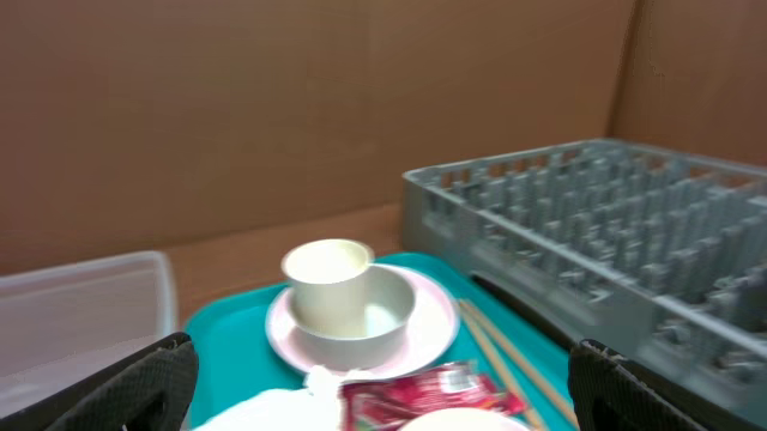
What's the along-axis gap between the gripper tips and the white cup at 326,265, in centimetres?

22.5 cm.

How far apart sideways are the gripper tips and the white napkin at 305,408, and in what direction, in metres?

Left by 0.056 m.

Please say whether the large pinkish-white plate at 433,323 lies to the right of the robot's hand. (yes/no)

Yes.

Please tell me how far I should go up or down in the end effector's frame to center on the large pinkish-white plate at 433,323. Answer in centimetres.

Down by 19.4 cm.

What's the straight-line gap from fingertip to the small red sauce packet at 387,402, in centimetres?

20.5 cm.

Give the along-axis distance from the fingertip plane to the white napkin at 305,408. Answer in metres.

0.115 m.

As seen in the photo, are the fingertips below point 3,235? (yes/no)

Yes.

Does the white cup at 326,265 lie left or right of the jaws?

Left.

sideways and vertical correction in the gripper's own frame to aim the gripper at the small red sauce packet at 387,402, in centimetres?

Right by 0.3 cm; down by 16.8 cm.

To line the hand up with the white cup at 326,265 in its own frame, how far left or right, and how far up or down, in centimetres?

Left by 5.2 cm; down by 12.1 cm.

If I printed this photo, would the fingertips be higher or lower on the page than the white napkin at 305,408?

Higher.

